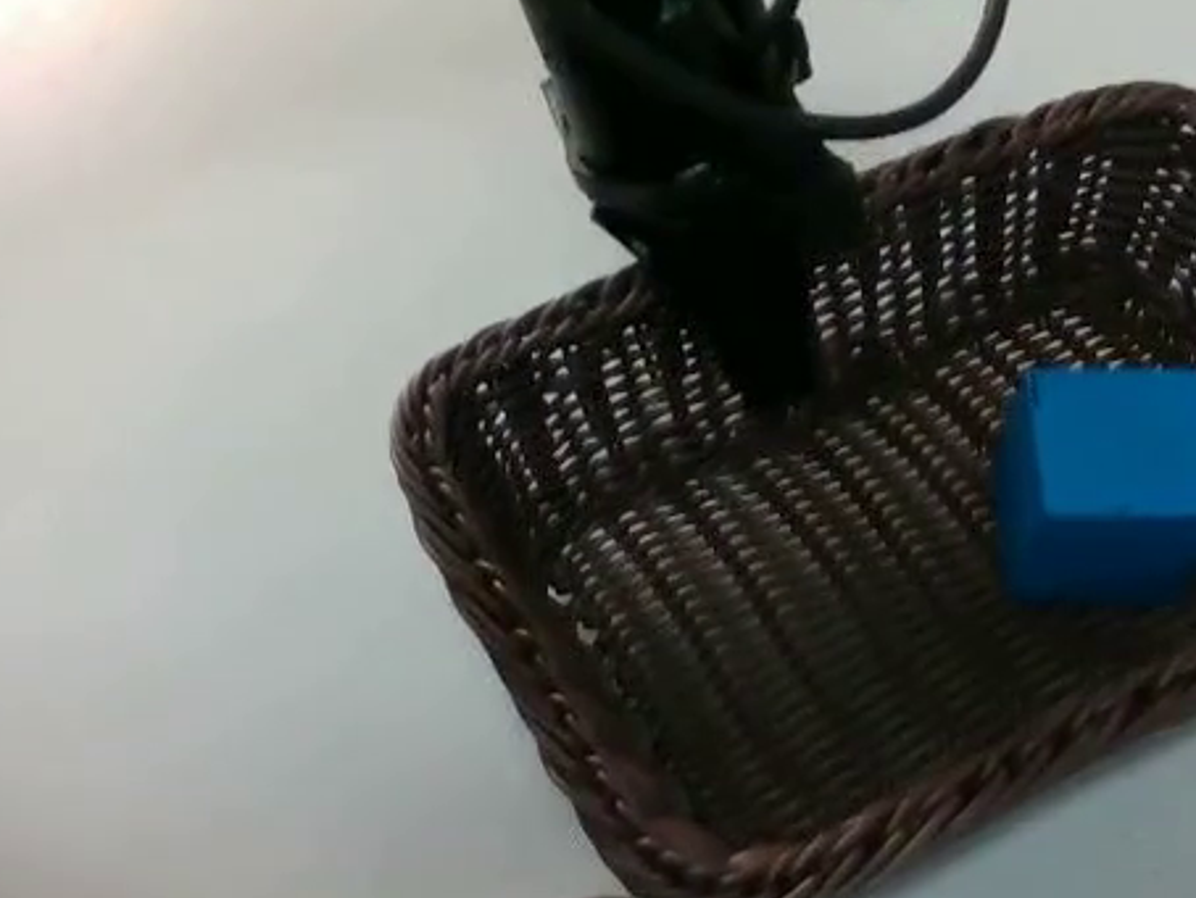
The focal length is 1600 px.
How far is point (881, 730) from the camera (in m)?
0.486
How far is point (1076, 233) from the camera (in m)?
0.561
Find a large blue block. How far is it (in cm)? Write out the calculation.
Pixel: (1113, 488)
Opposite edges: (1111, 367), (1111, 604)
Apparent size = 604 - 367 = 237 px
Physical size ≈ 7.3 cm
Distance = focal length * physical size / apparent size = 1600 * 7.3 / 237 = 49.3 cm
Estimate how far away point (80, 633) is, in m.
0.507
